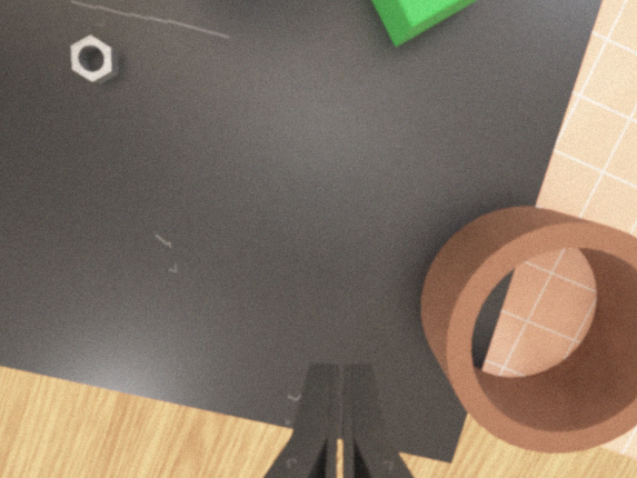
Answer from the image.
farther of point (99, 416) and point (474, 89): point (99, 416)
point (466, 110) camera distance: 22.1 centimeters
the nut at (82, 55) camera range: 21.2 centimeters
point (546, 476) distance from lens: 107.8 centimeters
